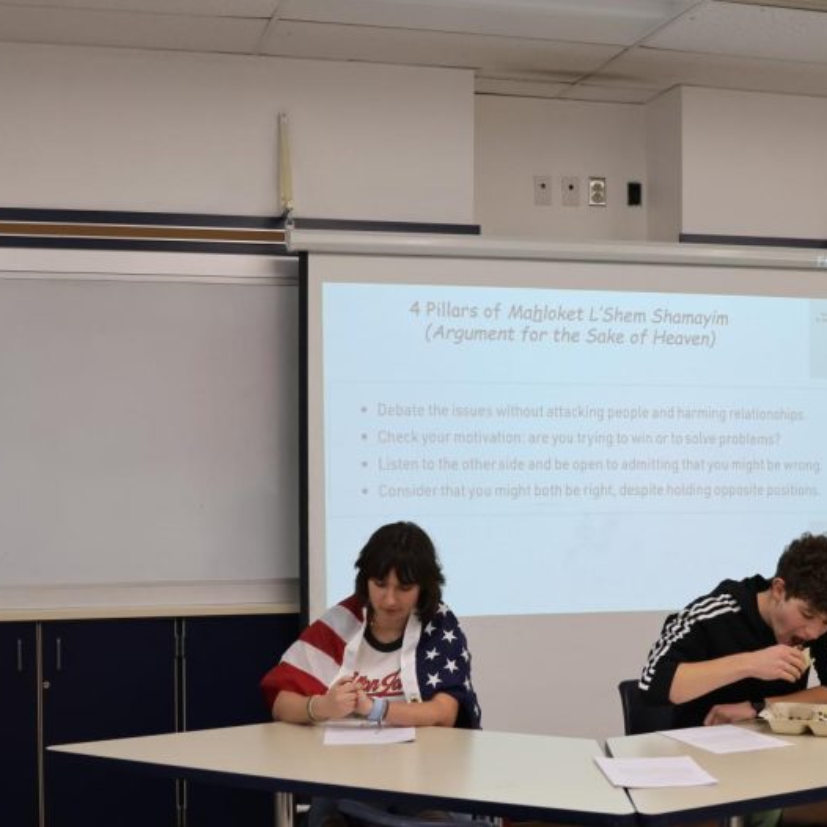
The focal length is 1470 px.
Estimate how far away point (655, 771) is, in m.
3.170
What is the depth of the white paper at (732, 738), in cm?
353.1
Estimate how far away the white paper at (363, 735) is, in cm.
357.8
